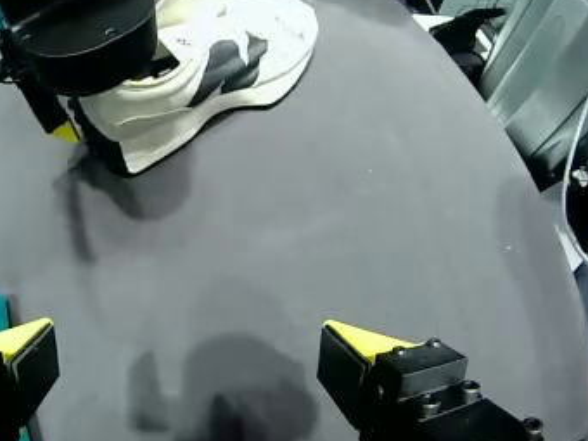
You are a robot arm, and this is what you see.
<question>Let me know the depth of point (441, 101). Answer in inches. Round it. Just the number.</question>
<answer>17</answer>
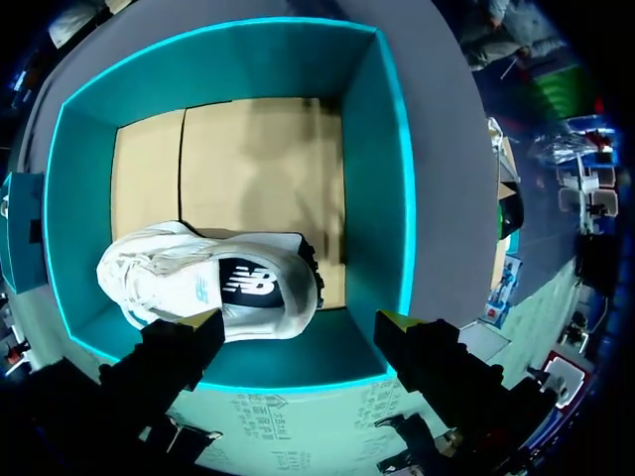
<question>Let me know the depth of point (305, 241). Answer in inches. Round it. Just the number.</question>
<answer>10</answer>
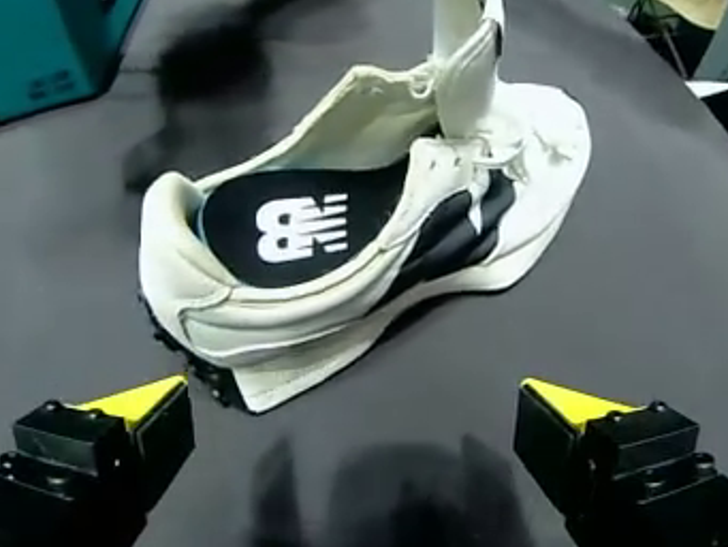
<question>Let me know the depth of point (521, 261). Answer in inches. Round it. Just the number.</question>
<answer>10</answer>
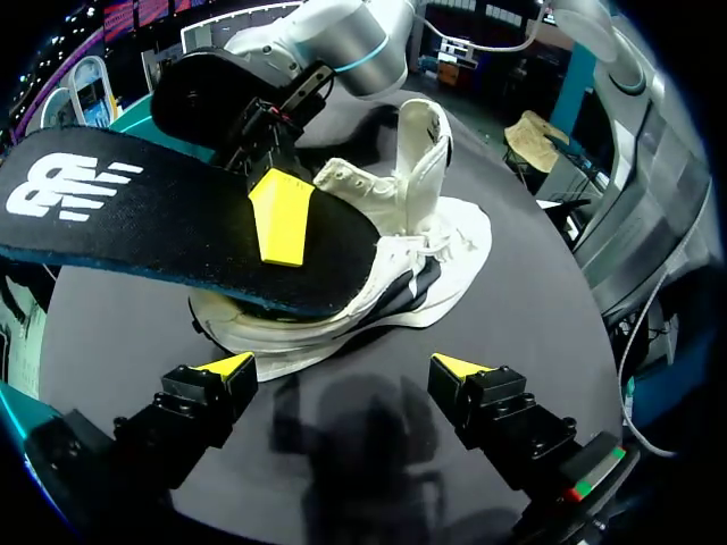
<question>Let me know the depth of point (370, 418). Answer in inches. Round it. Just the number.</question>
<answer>7</answer>
